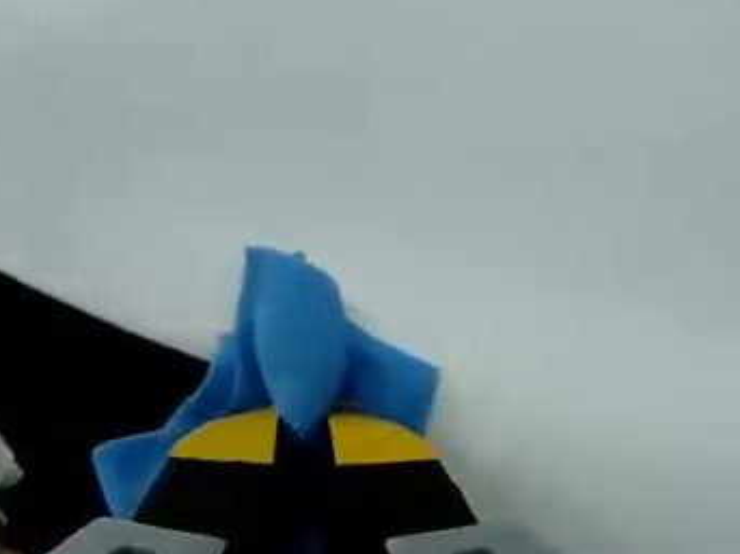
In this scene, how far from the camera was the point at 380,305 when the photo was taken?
5.71 inches

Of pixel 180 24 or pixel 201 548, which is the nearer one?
pixel 201 548

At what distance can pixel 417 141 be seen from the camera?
0.514ft

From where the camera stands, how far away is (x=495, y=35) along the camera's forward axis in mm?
166

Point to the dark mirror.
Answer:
(24, 369)

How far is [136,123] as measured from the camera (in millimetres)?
166

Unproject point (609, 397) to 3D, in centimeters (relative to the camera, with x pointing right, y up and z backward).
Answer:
(8.1, -4.2, -13.4)

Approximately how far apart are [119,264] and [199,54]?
3.88 inches

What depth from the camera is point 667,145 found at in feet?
0.497

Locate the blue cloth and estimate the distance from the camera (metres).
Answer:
(300,350), 0.112 metres

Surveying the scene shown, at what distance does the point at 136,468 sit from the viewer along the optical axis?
0.367ft

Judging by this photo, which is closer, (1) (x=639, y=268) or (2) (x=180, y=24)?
(1) (x=639, y=268)

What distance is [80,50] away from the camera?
18.0 centimetres

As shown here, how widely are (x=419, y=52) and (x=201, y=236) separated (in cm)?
11.1

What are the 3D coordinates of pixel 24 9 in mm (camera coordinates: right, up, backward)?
(-223, 173, -196)

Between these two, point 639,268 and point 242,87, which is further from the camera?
point 242,87

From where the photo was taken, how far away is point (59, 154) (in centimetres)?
16.5

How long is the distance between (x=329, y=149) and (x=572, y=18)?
12.9cm

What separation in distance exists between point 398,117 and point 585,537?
165mm
